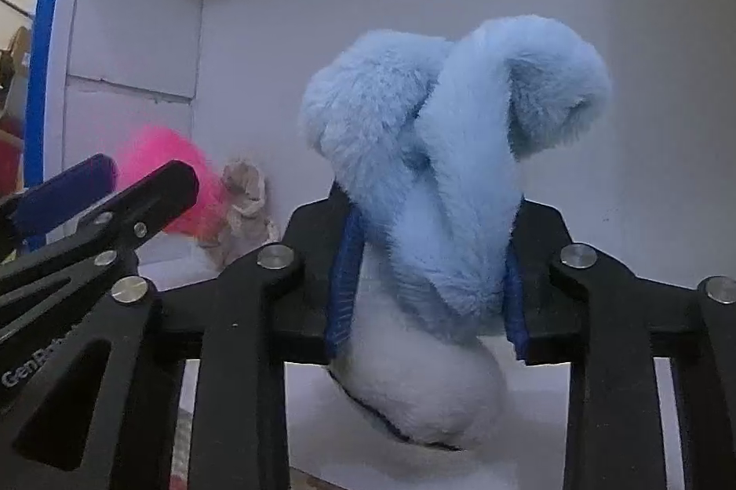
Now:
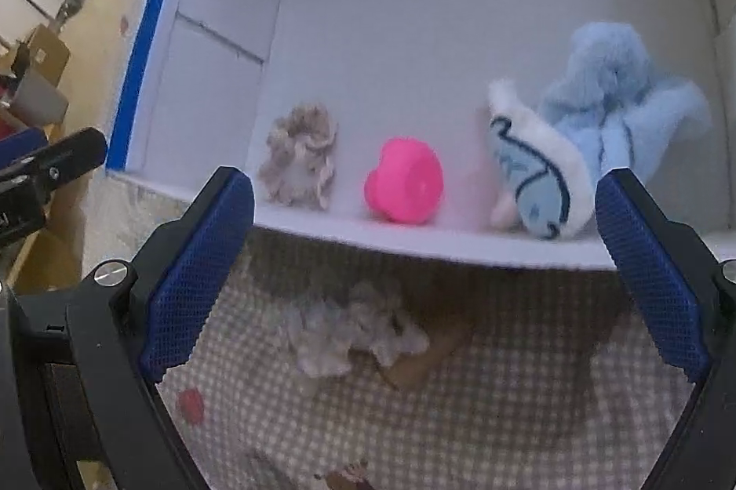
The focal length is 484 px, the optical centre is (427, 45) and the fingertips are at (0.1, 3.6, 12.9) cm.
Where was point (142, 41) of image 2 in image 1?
[32, 122]
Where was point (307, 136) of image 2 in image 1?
[237, 201]
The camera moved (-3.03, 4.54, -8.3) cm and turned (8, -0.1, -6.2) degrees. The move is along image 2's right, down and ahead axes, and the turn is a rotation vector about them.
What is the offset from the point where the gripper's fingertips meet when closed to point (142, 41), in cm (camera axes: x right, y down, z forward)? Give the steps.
Same point in image 1: (32, 122)
Lens distortion: too large to triangulate
Depth by eye ≈ 26.2 cm
Right of the camera ≈ -17.7 cm
Down from the camera ≈ -0.2 cm
Offset = (right, down, depth) - fingertips = (-17.7, -0.2, 26.2) - (0.1, 3.6, 12.9) = (-17.8, -3.8, 13.3) cm
If I closed now, would that point be between the fingertips? no
